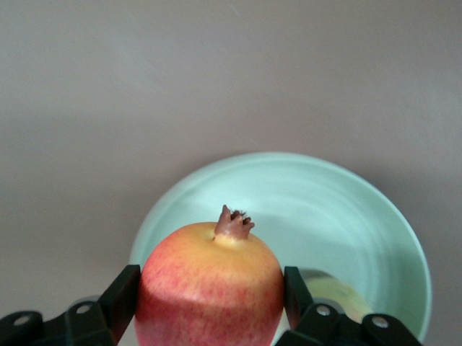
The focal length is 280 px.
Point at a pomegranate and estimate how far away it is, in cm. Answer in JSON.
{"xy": [208, 281], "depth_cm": 12.2}
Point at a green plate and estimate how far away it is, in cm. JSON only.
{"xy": [325, 209], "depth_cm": 22.2}
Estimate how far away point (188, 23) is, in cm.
21.3
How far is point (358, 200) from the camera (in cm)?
21.3
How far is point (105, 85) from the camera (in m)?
0.23
